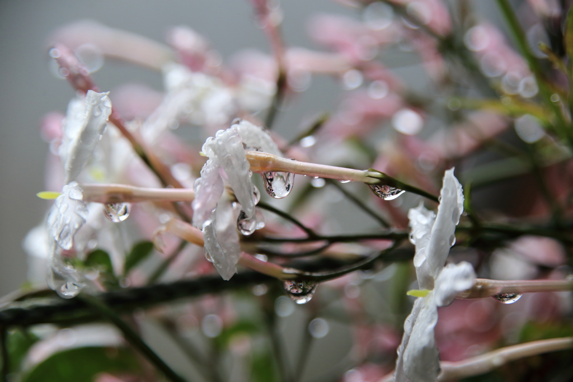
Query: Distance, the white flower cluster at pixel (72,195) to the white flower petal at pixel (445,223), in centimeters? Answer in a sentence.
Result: The Euclidean distance from the white flower cluster at pixel (72,195) to the white flower petal at pixel (445,223) measures 4.3 cm.
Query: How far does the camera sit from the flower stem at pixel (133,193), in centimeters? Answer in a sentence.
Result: The flower stem at pixel (133,193) sits 7.3 cm from the camera.
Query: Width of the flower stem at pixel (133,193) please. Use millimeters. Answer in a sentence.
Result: A grasp on the flower stem at pixel (133,193) requires a jaw opening of about 2 mm.
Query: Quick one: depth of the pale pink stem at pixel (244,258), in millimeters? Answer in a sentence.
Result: From the lens, the pale pink stem at pixel (244,258) is about 72 mm away.
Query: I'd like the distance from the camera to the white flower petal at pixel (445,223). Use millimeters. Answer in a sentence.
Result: From the lens, the white flower petal at pixel (445,223) is about 61 mm away.
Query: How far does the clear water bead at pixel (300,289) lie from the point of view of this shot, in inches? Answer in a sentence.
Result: The z-distance from the camera to the clear water bead at pixel (300,289) is 2.9 in.
